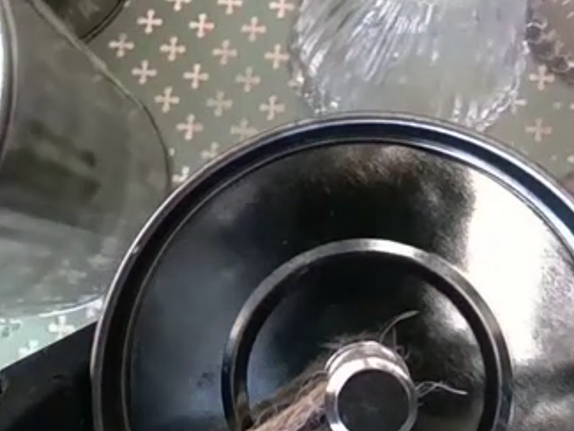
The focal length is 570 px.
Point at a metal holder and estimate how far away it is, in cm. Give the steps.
Pixel: (375, 345)
Endpoints: (325, 395), (417, 395)
Size in pixels = 417 - 325 = 92 px
True size ~ 1.2 cm
Distance = focal length * true size / size in pixels = 570 * 1.2 / 92 = 7.4 cm
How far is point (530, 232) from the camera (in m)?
0.078
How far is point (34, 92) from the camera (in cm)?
9.0
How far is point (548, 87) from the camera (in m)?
0.170
